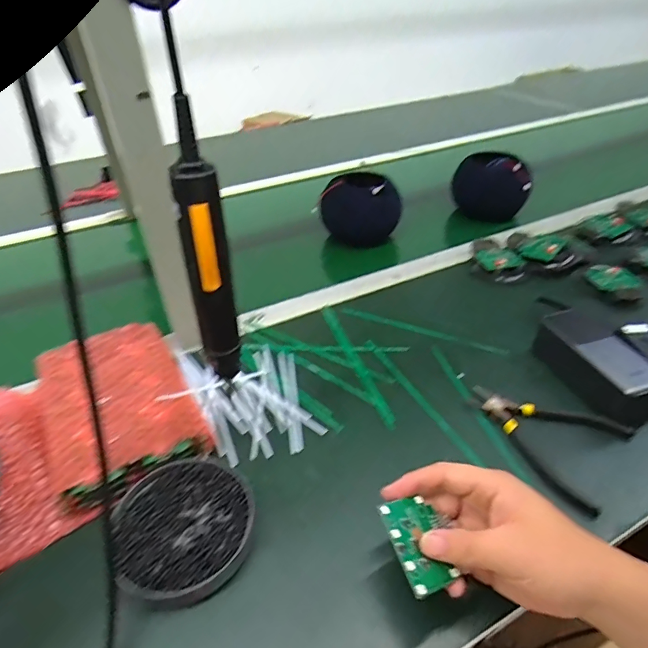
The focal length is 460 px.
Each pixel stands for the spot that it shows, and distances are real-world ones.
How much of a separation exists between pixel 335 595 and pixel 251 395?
0.217 metres

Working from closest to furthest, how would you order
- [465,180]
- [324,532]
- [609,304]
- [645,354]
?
[324,532] < [645,354] < [609,304] < [465,180]

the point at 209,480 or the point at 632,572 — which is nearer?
the point at 632,572

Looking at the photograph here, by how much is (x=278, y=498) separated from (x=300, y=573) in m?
0.064

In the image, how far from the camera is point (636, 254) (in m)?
0.684

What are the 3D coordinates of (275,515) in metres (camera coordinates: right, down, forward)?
(-0.042, 0.163, 0.390)

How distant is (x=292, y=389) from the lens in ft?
1.660

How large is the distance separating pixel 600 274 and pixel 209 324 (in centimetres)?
56.2

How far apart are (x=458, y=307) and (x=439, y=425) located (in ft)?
1.006

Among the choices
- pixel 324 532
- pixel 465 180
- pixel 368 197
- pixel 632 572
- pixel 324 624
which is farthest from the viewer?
pixel 465 180

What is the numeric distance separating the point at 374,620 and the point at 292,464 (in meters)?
0.147

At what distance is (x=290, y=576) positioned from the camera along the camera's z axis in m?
0.357

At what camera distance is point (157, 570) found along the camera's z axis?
0.343m

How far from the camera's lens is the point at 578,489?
401 mm

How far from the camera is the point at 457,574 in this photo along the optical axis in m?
0.312

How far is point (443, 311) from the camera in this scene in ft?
2.445

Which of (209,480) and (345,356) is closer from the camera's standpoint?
(209,480)

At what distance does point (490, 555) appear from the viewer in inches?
11.84

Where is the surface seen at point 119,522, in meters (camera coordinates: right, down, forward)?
(-0.168, 0.164, 0.378)

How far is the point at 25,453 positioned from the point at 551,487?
48.1 centimetres

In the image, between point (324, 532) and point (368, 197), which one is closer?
point (324, 532)

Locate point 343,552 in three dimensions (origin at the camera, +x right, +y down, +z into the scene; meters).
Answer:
(0.016, 0.188, 0.376)

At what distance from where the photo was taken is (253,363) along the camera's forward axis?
54.1cm
